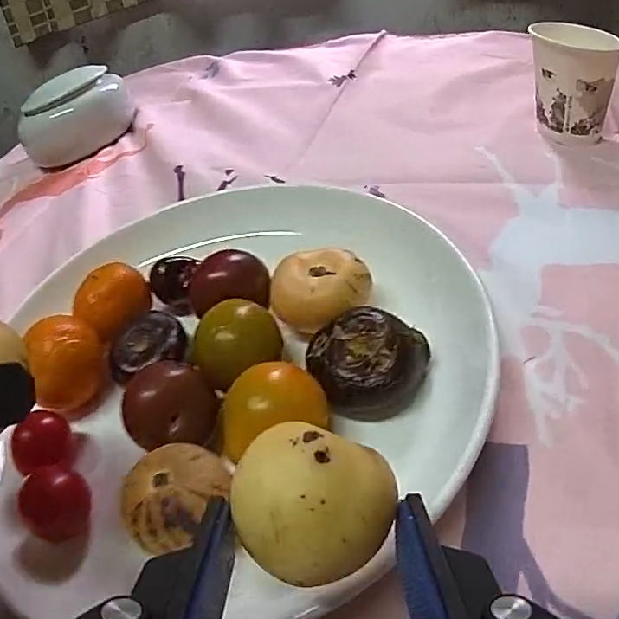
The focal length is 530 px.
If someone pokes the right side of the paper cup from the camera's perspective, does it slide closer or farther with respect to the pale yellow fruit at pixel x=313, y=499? Closer
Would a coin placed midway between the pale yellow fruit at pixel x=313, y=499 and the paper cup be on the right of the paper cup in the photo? No
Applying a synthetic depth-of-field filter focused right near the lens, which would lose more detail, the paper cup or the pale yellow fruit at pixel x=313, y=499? The paper cup
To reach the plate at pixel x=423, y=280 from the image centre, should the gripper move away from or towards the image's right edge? Towards
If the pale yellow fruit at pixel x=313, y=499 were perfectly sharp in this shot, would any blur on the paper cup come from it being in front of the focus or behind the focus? Behind the focus
